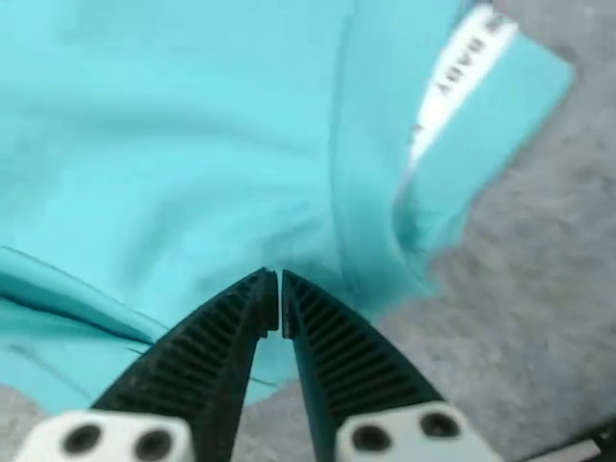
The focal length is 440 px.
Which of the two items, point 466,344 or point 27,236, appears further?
point 466,344

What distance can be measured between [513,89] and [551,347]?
3.90 inches

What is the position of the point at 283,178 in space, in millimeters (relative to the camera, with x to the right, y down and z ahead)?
(-6, -14, 133)

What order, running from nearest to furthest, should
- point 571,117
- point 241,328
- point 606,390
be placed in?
point 241,328
point 571,117
point 606,390

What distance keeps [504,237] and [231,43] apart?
104 mm

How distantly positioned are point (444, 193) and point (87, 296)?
0.123 m

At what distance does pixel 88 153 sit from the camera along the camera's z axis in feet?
0.434

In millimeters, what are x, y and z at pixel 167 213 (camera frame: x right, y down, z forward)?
(-43, -4, 139)

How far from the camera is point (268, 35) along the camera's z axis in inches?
4.62

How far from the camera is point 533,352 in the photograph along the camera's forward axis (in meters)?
0.165

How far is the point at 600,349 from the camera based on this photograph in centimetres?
16.4

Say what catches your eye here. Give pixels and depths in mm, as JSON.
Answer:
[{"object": "teal cloth", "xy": [192, 144], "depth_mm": 130}, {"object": "white neck label", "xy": [452, 77], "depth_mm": 118}]

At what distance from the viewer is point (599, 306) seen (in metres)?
0.155

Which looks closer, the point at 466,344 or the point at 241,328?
the point at 241,328

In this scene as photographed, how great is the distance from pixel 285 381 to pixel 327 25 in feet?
0.408

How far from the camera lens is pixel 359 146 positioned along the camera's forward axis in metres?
0.128

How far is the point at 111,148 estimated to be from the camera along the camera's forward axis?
131 millimetres

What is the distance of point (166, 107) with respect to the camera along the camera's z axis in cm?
12.5
